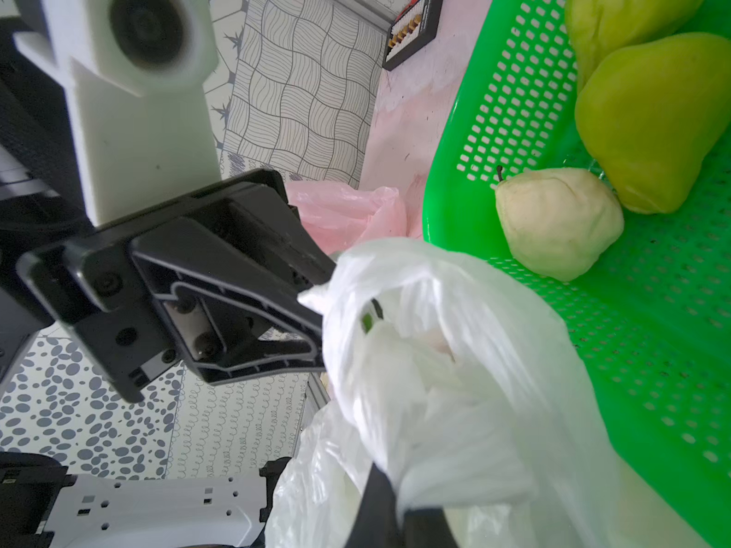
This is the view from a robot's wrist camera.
- finger-to-green basket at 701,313 gap (cm): 19.6
- left/right shift for the green pear at 661,98 (cm): right 13.2
- the pink bag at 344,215 L/R of the fingertips: left
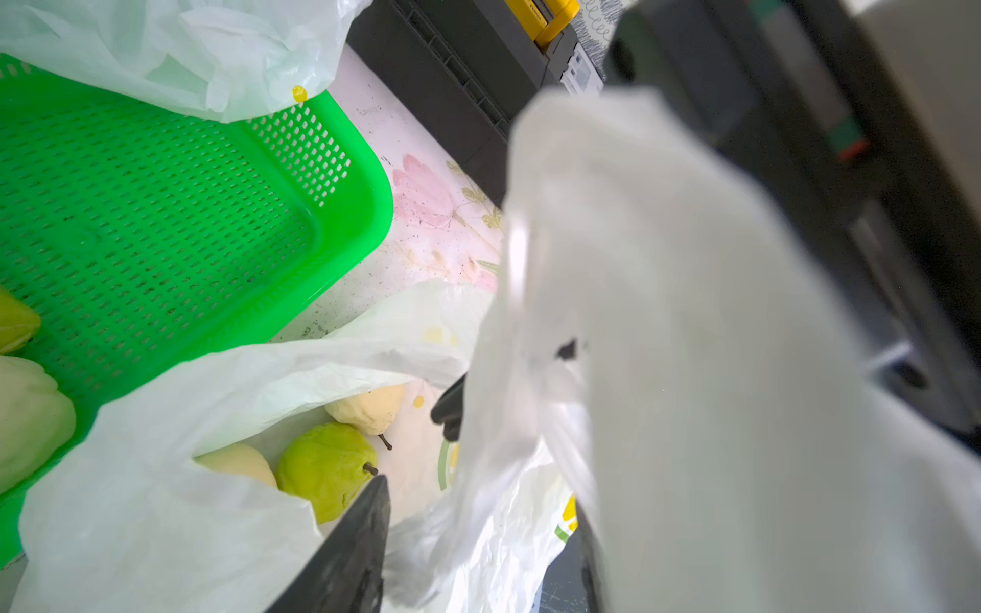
- finger-to-green basket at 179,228 gap (cm): 33.2
